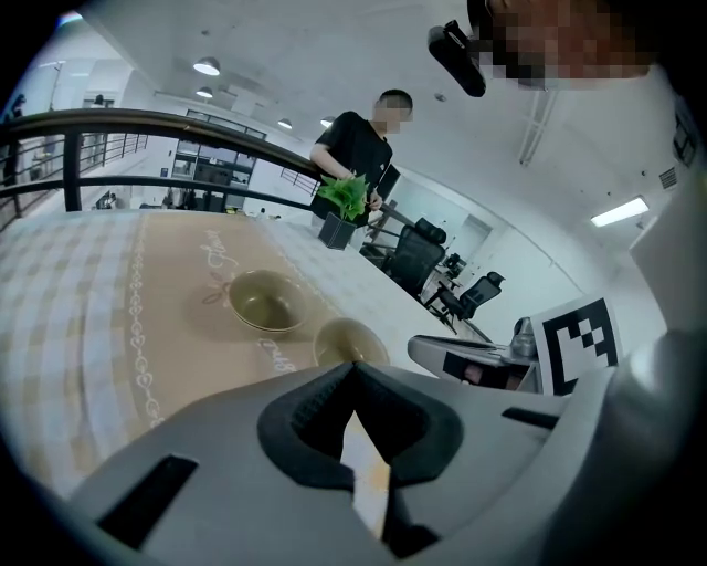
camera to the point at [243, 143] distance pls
approx. 0.449 metres
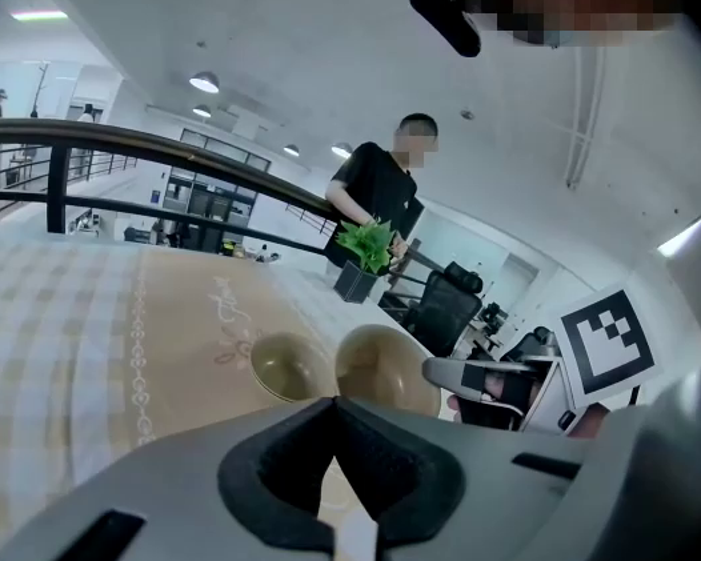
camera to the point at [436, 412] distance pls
approx. 0.175 metres
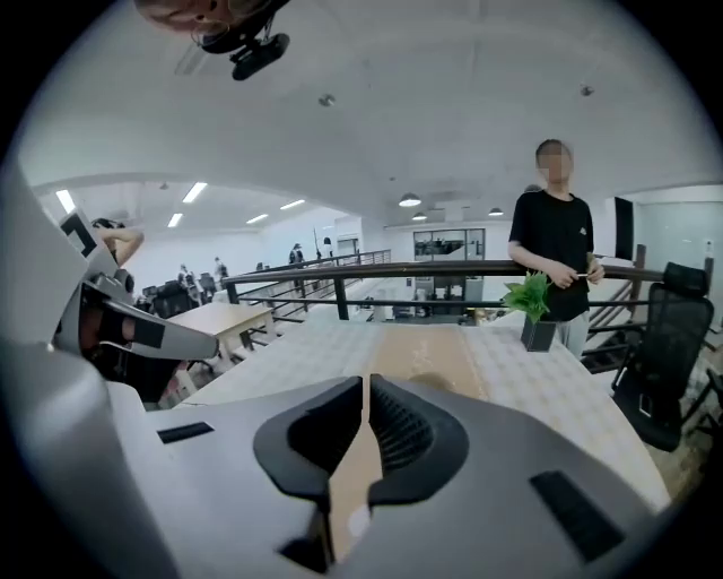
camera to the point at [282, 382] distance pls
approx. 0.452 metres
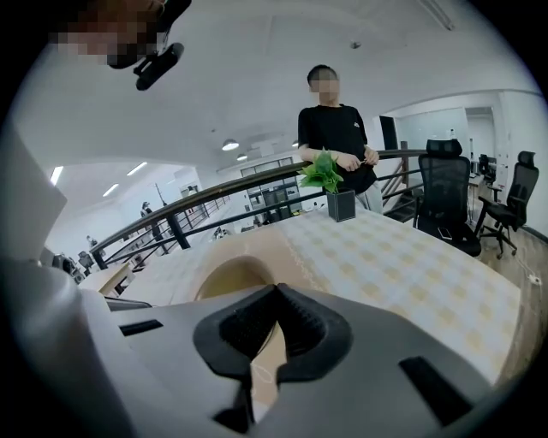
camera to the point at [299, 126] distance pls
approx. 0.696 metres
